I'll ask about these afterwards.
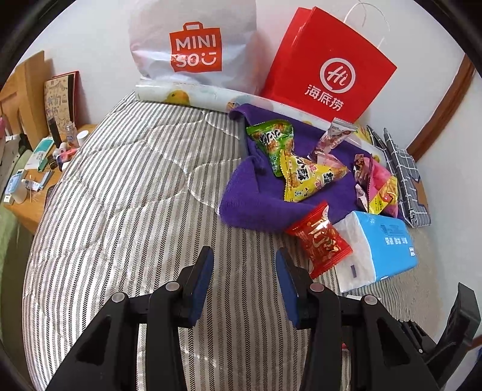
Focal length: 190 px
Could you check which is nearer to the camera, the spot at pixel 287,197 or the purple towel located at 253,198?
the purple towel located at 253,198
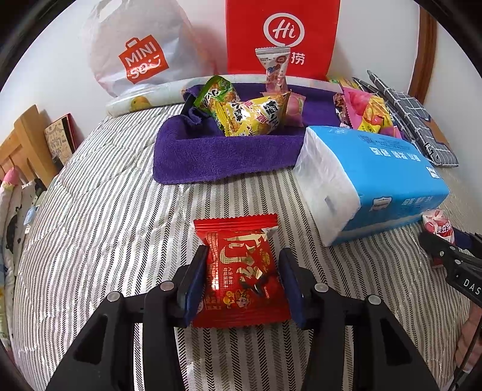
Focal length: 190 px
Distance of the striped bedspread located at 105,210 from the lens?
146 millimetres
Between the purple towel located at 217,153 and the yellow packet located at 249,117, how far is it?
61 millimetres
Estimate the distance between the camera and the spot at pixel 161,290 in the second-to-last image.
71 millimetres
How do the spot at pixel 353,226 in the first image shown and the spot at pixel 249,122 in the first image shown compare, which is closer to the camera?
the spot at pixel 353,226 in the first image shown
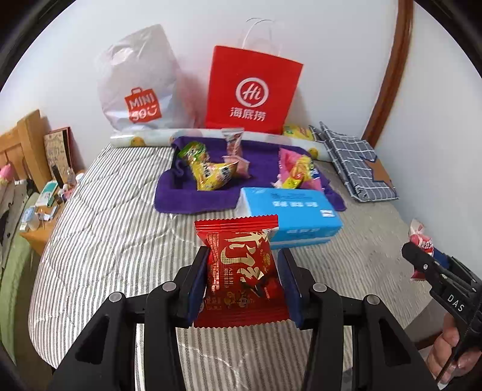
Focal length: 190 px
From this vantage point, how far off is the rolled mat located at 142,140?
398 millimetres
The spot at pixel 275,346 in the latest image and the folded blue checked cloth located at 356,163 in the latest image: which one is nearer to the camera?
the spot at pixel 275,346 in the latest image
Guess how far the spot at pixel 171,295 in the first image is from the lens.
69 millimetres
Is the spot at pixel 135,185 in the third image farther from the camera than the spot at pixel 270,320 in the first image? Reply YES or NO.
YES
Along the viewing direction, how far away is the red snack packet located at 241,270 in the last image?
99 millimetres
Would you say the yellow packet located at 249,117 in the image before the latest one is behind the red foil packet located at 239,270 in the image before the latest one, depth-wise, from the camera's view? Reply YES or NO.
YES
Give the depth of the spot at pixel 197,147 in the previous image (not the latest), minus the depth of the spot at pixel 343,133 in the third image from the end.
-61 millimetres
